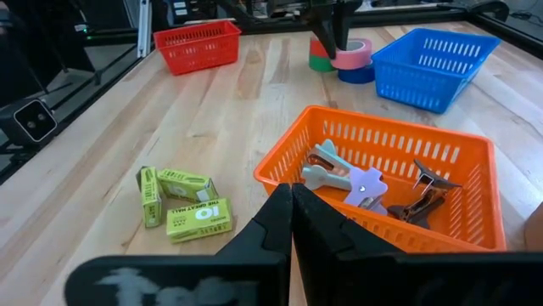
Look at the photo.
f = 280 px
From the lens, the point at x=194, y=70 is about 517 mm away.
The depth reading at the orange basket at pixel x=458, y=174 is 227 mm.
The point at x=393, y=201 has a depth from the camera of 244 mm.
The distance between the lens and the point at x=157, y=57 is 605 mm.
